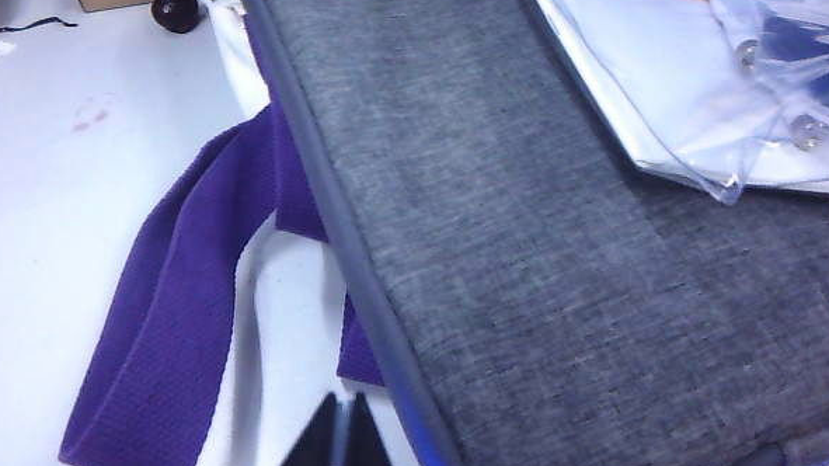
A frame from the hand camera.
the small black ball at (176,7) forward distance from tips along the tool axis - 0.337 m.
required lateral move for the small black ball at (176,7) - Left.
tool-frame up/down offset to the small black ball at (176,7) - Down 0.052 m.
